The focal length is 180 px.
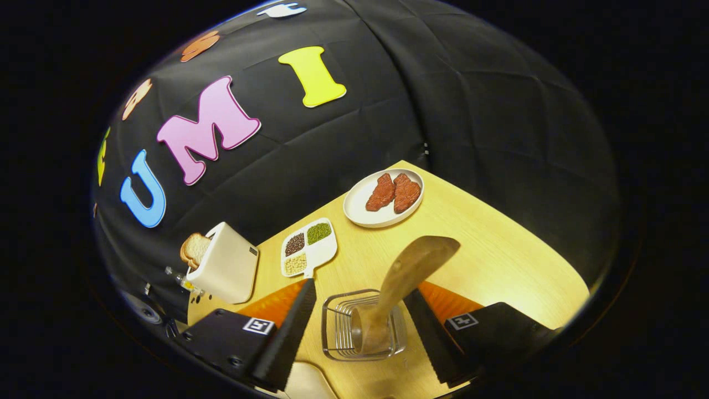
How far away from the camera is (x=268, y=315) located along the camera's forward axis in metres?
0.08

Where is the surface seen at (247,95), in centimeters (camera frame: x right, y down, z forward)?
(-34.8, -39.7, 38.8)

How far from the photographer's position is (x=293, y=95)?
0.45 metres

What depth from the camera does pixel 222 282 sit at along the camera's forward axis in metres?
0.28

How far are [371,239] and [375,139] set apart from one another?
0.46 meters

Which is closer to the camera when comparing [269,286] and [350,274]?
[350,274]

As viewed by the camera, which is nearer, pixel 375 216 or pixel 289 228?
pixel 375 216

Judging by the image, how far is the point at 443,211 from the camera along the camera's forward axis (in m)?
0.31

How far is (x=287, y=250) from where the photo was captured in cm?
41.9

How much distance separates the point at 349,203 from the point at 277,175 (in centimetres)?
28.6

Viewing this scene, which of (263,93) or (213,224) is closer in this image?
(263,93)

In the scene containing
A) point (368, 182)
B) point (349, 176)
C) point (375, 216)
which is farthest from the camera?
point (349, 176)

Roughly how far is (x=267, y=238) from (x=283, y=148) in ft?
1.26

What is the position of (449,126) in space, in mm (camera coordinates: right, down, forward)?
(379, -355, 580)

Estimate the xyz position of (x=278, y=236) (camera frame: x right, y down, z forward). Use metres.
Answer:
(-0.238, 0.116, 0.504)

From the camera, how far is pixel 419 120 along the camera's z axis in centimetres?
67.3

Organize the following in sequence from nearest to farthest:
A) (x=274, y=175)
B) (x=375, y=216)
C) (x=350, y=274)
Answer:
(x=350, y=274) → (x=375, y=216) → (x=274, y=175)

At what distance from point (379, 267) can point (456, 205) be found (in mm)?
196

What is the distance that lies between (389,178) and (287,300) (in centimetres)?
40.7

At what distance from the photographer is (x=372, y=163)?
67.5 cm

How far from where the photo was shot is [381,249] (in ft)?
1.03

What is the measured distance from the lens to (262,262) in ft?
1.44

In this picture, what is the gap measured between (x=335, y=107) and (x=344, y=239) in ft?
1.61
